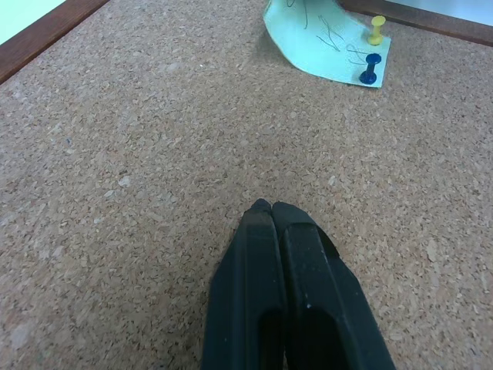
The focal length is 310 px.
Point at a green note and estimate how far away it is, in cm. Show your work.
Location: (323, 43)
Endpoints: (265, 26), (388, 51)
Apparent size = sqrt((388 - 265)**2 + (51 - 26)**2) = 126 px
Real size ~ 6.8 cm
Distance = focal length * real size / apparent size = 310 * 6.8 / 126 = 16.7 cm
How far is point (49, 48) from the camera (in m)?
0.148
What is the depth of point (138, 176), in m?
0.111
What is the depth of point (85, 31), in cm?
15.7
